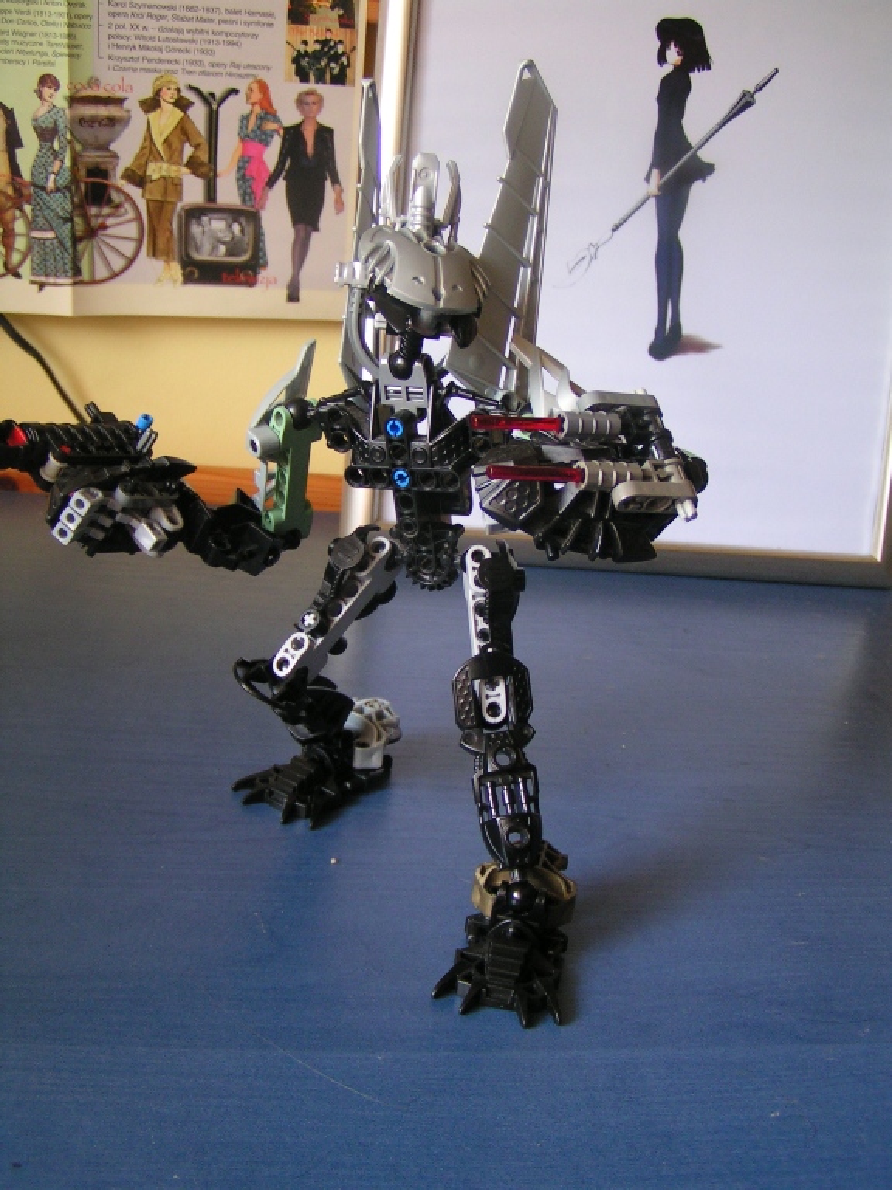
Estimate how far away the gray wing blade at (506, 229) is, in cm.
42.3
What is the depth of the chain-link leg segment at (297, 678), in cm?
44.0
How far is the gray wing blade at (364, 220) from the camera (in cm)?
44.2
